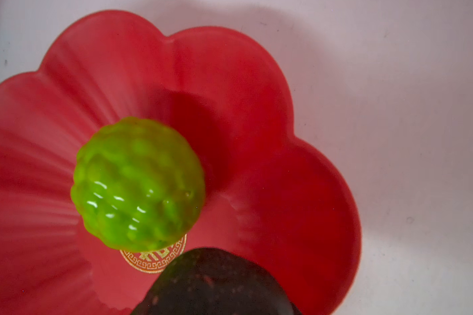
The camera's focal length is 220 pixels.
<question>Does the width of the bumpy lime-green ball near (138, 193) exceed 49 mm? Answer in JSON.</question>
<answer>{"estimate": true}</answer>
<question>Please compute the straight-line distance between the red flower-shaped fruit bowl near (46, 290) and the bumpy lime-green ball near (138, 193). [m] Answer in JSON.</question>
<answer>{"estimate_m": 0.138}</answer>
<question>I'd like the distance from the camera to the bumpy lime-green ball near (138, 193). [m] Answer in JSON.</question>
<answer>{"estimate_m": 0.114}</answer>
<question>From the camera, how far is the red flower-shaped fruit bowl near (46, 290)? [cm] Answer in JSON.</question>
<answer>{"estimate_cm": 17.9}</answer>
